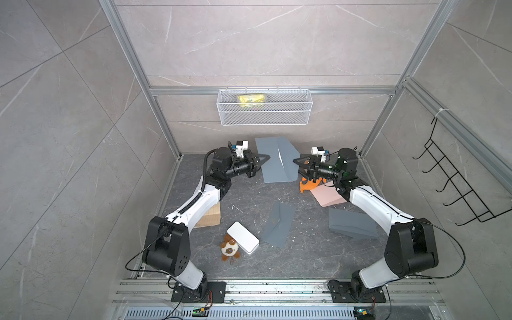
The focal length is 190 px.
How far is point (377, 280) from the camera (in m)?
0.581
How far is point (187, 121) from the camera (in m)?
1.087
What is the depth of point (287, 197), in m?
1.027
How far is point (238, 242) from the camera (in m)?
0.831
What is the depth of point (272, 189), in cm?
106.2
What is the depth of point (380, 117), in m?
1.059
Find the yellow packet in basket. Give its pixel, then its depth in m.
(246, 100), 0.854 m
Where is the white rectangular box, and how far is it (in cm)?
(246, 239), 83.4 cm
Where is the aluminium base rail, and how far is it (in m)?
(131, 300), 0.746 m
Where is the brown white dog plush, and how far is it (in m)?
(230, 247), 0.827 m
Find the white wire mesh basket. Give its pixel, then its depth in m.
(239, 107), 0.910 m
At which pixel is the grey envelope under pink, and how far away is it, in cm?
(276, 231), 90.6 cm
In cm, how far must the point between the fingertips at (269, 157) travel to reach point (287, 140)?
11.8
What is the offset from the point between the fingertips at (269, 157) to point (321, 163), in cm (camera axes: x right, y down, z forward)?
19.2, 2.4, -3.1
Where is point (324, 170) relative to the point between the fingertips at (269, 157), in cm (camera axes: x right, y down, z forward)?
19.9, 5.1, -4.7
